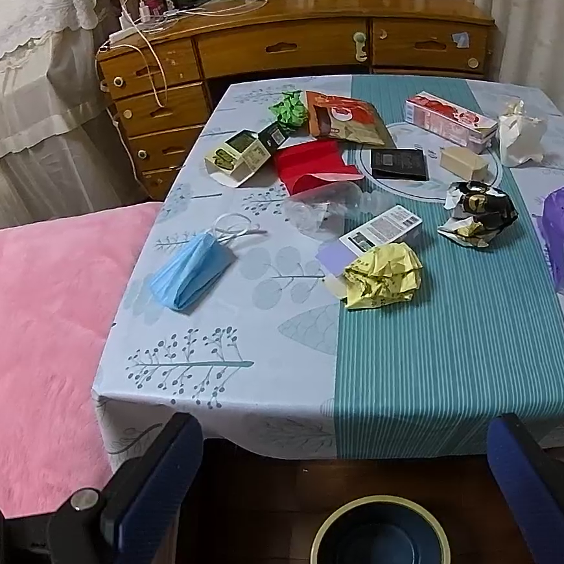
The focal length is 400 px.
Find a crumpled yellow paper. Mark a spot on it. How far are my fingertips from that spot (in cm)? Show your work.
Where the fingertips would meet: at (339, 416), depth ≈ 13.1 cm
Crumpled yellow paper: at (384, 276), depth ≈ 33.7 cm
Ahead = object depth - fingertip depth = 33.7 - 13.1 = 20.6 cm
Right of the fingertips ≈ 3.8 cm
Down from the fingertips ≈ -6.5 cm
Straight-line distance = sqrt(ahead^2 + right^2 + down^2) = sqrt(20.6^2 + 3.8^2 + (-6.5)^2) = 21.9 cm
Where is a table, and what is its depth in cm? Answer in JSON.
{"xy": [407, 380], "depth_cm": 33.0}
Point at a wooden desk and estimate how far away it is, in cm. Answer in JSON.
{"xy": [290, 36], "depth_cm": 88.1}
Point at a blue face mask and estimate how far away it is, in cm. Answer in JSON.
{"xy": [191, 274], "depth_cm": 37.5}
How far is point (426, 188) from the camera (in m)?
0.468
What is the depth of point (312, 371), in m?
0.338
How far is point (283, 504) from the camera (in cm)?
84.8
